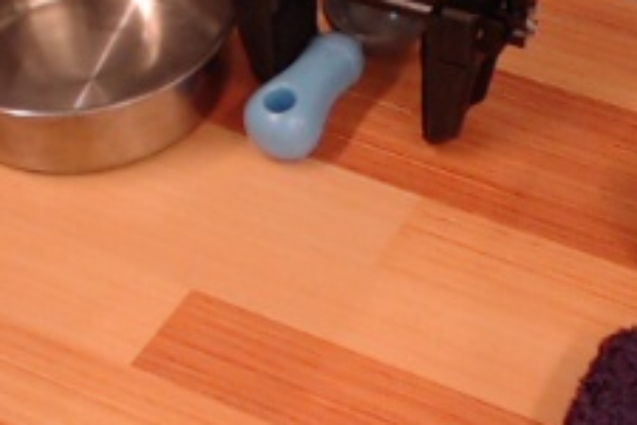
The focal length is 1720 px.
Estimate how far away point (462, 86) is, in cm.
48.7
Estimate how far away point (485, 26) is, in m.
0.479
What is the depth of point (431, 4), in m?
0.484
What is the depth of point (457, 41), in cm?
47.6
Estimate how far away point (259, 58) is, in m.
0.516
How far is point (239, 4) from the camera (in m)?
0.503
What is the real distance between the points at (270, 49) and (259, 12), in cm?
1.4
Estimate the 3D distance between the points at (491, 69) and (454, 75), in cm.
2.8
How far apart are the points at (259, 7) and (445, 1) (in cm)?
5.8
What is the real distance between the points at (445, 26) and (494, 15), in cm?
1.4
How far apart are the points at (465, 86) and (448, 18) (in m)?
0.023
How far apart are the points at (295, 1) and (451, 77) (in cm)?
6.2
